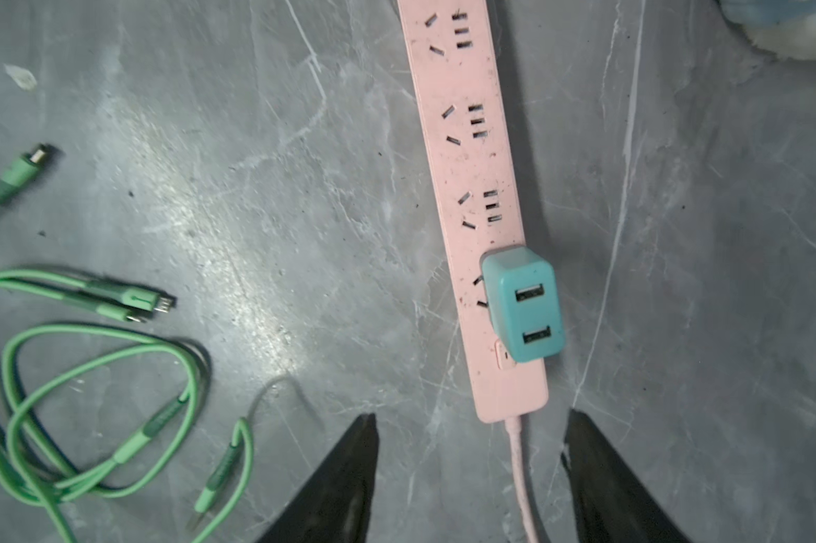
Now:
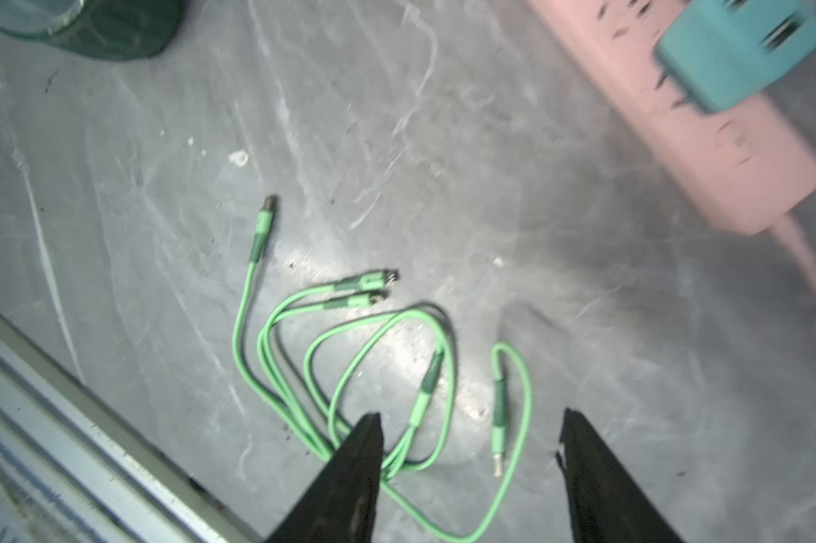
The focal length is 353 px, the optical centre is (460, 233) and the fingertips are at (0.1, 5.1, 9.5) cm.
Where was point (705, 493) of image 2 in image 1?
out of view
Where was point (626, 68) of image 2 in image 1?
[458, 255]
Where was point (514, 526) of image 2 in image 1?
out of view
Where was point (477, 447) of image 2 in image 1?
[184, 492]
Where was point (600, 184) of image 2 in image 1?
[407, 316]
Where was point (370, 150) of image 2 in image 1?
[202, 167]
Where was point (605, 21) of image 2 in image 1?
[462, 208]
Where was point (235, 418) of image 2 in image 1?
out of view
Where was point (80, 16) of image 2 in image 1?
out of view
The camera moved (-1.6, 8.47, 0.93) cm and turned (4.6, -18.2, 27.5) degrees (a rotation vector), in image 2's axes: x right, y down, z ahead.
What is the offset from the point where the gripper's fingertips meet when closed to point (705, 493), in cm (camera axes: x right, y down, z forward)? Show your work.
In image 1: out of view, so can't triangulate
Depth ≈ 19.8 cm
Right of the camera ≈ 13.7 cm
Down from the camera ≈ 13.7 cm
From the fingertips = (right, down, depth) − fingertips = (13.7, 13.7, 19.8) − (0.1, 5.1, 9.5) = (13.6, 8.6, 10.3) cm
Between the fingers? no
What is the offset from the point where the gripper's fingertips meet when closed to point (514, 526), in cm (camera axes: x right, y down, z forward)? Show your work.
In image 1: out of view, so can't triangulate
Depth ≈ 21.5 cm
Right of the camera ≈ 3.2 cm
Down from the camera ≈ 16.7 cm
From the fingertips = (right, down, depth) − fingertips = (3.2, 16.7, 21.5) − (0.1, 5.1, 9.5) = (3.1, 11.6, 12.0) cm
Between the fingers? no
